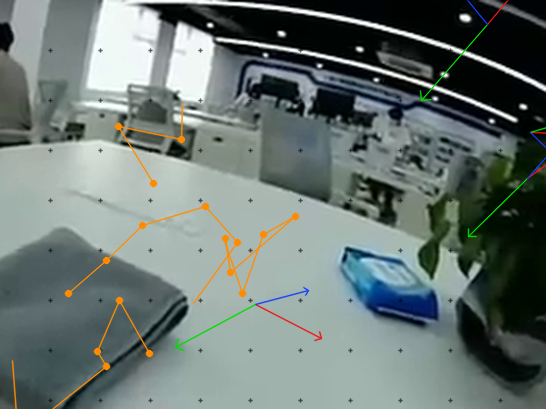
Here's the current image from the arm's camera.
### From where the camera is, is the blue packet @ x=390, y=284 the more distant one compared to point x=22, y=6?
No.

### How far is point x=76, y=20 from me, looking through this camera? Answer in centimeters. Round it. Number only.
340

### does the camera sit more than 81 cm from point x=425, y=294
No.

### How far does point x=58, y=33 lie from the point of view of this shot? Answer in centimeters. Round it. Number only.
324

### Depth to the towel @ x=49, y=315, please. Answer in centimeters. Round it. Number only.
26

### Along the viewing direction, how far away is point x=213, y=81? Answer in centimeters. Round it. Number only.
558

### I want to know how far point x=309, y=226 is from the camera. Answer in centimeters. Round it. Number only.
86

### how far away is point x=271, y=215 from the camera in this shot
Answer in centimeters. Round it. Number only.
86

